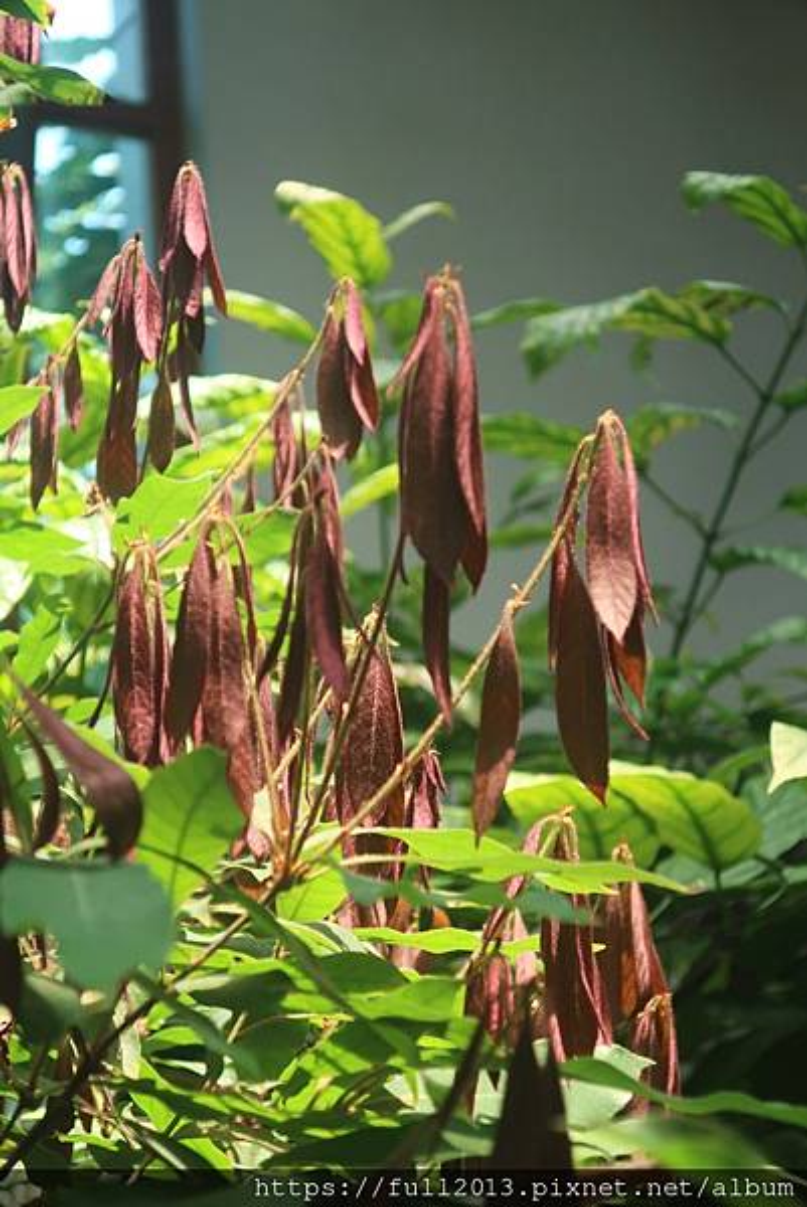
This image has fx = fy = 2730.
**Question:** Can I get the width of the thin stem at (473, 666)?
**Answer:** 0.5 cm

**Question:** What depth does the camera see the thin stem at (473, 666) at?
1. 37.6 cm
2. 61.8 cm
3. 101.6 cm
4. 22.9 cm
**Answer:** 3

**Question:** From where this photo was taken, how far away is the broad green leaf at (516, 864)?
1. 95.5 cm
2. 51.9 cm
3. 175.7 cm
**Answer:** 1

